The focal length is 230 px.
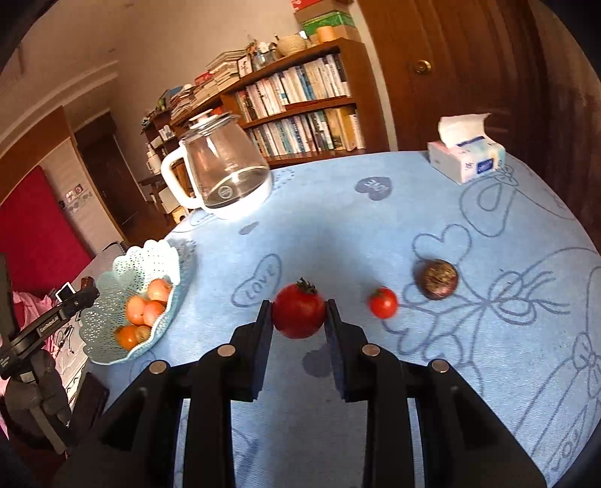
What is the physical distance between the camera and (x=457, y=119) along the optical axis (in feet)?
0.855

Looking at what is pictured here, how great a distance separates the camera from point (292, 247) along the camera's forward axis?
0.302 m

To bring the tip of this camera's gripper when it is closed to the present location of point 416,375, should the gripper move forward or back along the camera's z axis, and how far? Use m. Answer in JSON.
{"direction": "back", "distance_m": 0.064}

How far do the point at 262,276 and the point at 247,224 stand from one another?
13.4 centimetres

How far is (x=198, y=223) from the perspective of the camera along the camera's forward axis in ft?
1.474

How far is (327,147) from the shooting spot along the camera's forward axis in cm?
109.6

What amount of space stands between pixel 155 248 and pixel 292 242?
0.740 ft

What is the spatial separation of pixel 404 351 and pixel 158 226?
3547 millimetres

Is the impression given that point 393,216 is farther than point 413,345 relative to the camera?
Yes

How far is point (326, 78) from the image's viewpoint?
2.724 feet

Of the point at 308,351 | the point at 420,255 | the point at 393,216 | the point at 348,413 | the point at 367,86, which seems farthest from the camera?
the point at 367,86

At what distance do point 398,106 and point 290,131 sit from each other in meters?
0.593

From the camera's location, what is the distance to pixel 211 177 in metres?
0.388

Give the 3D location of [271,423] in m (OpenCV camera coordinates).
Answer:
(-0.022, 0.142, 0.145)

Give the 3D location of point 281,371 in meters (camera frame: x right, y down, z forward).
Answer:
(-0.015, 0.109, 0.182)

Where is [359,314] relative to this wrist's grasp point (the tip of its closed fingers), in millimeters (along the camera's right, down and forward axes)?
(55, 26, 73)

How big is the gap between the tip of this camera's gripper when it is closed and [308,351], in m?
0.083

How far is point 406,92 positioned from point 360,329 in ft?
3.740

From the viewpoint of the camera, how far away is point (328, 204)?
0.353 metres

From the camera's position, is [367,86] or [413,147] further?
[413,147]

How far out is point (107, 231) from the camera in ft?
9.024

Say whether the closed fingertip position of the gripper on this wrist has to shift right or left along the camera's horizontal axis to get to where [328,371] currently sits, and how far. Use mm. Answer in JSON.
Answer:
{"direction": "right", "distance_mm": 24}

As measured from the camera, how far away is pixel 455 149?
0.918 feet

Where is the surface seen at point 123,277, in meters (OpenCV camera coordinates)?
(-0.306, 0.053, 0.318)

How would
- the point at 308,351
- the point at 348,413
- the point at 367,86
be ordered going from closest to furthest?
the point at 348,413, the point at 308,351, the point at 367,86

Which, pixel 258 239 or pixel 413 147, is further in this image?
pixel 413 147

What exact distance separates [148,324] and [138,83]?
3419mm
